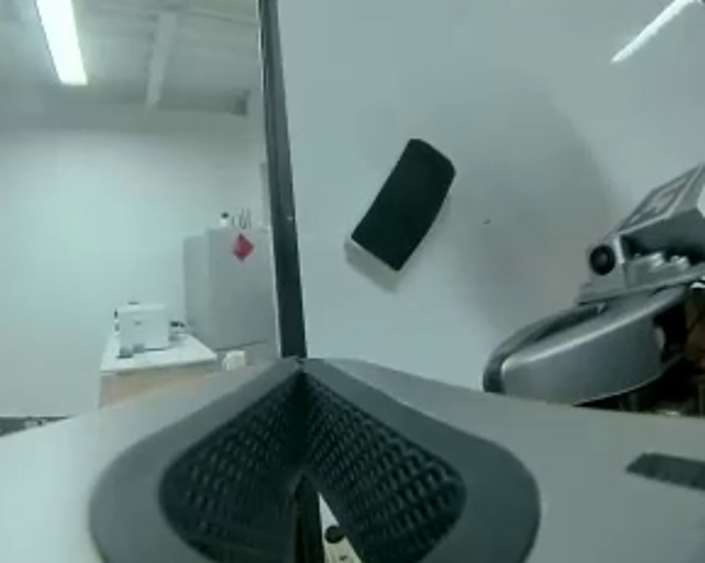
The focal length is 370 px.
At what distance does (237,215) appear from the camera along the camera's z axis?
10.286ft

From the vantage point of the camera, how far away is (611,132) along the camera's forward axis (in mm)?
430

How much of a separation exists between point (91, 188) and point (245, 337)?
5.649 ft

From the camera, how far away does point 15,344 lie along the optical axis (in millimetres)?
2208

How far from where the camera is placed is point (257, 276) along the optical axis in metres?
2.661

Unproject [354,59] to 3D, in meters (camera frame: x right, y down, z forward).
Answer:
(0.007, -0.220, 0.323)

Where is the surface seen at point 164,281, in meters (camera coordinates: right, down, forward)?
(-1.537, 0.059, 2.863)

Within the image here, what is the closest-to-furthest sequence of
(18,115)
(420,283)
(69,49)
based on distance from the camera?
(420,283) < (69,49) < (18,115)

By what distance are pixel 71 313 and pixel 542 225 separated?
3.151 metres

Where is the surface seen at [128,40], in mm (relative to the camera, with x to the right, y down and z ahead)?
(-1604, -1637, 1920)

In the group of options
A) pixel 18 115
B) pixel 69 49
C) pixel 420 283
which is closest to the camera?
pixel 420 283

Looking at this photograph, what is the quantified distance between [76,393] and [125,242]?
1281mm

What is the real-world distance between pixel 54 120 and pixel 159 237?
135.2 cm

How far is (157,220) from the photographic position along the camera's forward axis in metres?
2.790

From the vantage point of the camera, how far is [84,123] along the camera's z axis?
2.376 meters

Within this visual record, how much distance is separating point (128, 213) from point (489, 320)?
305.2cm

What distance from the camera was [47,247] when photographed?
2.312m

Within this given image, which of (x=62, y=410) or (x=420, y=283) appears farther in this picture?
(x=62, y=410)

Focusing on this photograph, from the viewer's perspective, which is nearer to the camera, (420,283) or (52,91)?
(420,283)

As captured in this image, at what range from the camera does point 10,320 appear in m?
2.179

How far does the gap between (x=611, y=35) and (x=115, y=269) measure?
319.2 centimetres

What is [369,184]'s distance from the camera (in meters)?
0.329

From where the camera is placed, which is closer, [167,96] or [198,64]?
[198,64]
